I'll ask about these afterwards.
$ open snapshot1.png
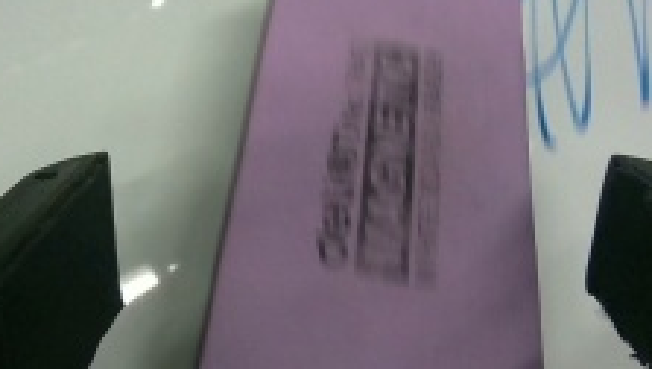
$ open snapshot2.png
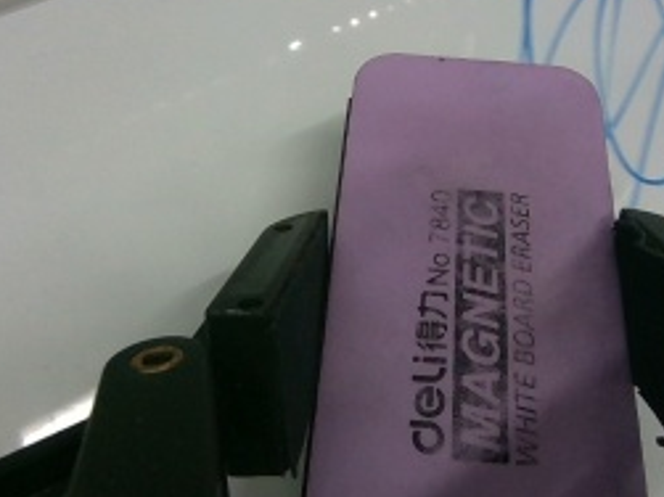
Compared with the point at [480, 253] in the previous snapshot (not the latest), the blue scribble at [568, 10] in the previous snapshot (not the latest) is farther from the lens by 6.7 cm.
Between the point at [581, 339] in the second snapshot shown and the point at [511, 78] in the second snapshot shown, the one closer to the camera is the point at [581, 339] in the second snapshot shown.
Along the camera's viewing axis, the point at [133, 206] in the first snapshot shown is 13.2 cm out.
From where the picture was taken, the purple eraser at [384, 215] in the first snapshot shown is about 10.6 cm away.
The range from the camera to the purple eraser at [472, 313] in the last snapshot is 8.3 cm.
